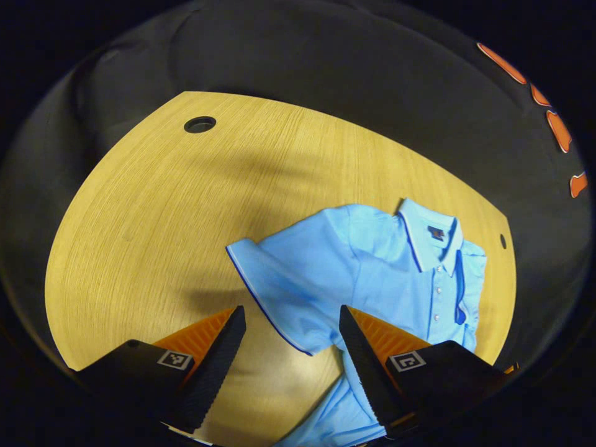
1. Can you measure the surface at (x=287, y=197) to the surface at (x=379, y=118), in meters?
~0.297 meters
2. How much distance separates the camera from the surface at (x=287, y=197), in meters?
~0.260 meters
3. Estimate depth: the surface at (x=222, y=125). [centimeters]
~30.0 centimeters
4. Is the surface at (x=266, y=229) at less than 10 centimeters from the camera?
no
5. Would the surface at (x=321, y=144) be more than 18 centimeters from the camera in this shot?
yes
